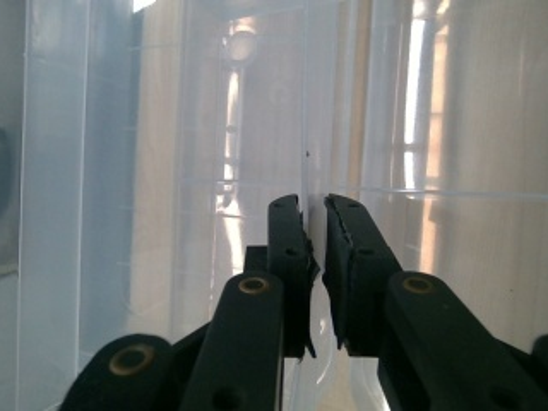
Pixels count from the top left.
[request] For this image, determine the depth of the surface at column 485, row 24.
[reply] approximately 23.7 cm
[request] How far off is the surface at column 375, row 278 from whoever took this picture?
[reply] approximately 8.0 cm
[request] Depth ordering question: the surface at column 468, row 24 in front of the surface at column 271, row 307 relative to the camera? Answer yes or no.
[reply] no
[request] Can you measure the surface at column 375, row 278 to the surface at column 516, row 331?
[reply] approximately 21.4 cm
[request] Taking depth into account, what's the distance between the surface at column 468, row 24 and the surface at column 428, row 69?
[reply] approximately 3.5 cm
[request] What depth would a depth sensor at the camera report for the surface at column 533, row 77?
[reply] approximately 22.6 cm
[request] What's the depth to the surface at column 516, row 331?
[reply] approximately 23.5 cm
